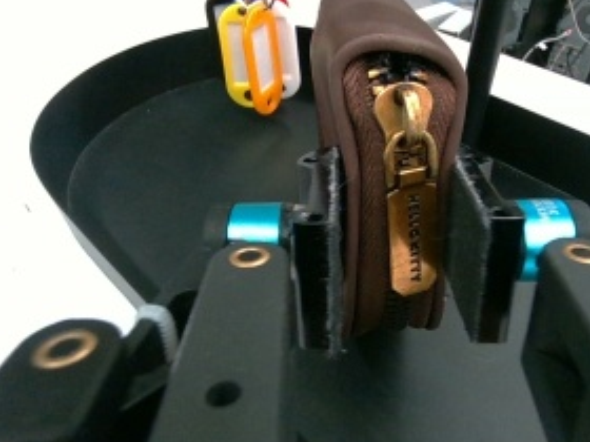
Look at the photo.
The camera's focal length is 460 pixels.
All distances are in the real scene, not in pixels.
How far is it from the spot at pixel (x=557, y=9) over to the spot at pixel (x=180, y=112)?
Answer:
145.1 cm.
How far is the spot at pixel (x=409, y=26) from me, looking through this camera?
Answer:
10.5 cm.
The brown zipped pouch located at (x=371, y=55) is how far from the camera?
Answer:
10.0 cm.
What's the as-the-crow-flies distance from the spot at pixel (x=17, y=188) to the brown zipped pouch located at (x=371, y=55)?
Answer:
17.3 cm.
